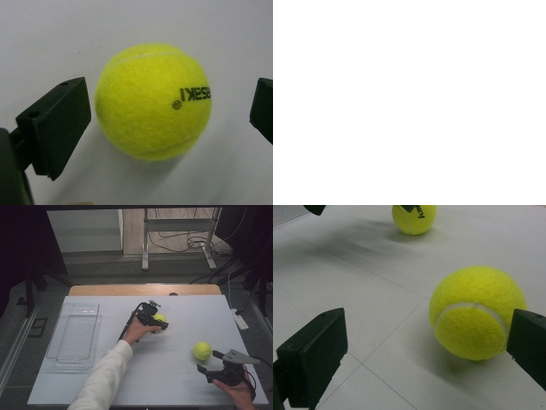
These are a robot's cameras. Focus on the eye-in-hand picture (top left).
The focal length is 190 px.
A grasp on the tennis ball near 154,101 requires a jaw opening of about 5.6 cm.
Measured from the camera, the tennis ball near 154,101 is 7.6 cm away.
